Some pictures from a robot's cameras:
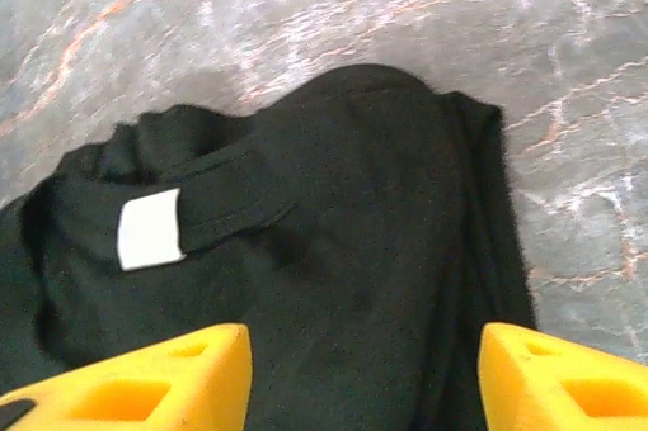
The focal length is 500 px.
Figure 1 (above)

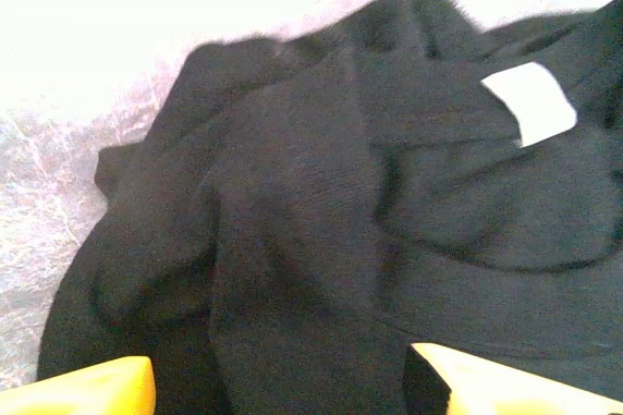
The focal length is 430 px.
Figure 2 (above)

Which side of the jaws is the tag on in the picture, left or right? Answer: right
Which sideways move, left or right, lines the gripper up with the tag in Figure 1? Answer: left
